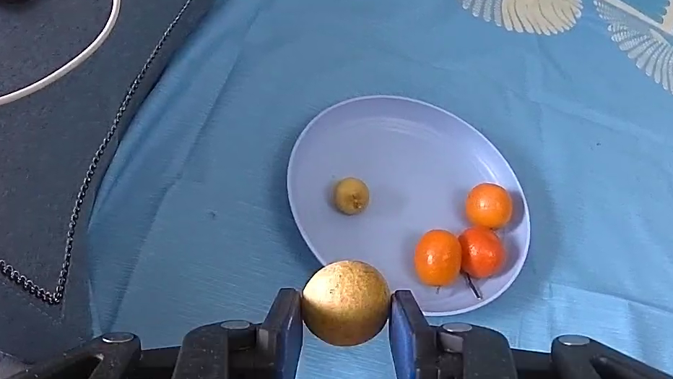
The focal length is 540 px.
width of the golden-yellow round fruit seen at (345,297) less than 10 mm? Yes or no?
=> No
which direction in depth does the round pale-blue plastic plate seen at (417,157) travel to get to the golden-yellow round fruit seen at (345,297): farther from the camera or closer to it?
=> closer
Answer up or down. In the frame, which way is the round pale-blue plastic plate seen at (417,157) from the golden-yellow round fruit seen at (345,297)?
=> up
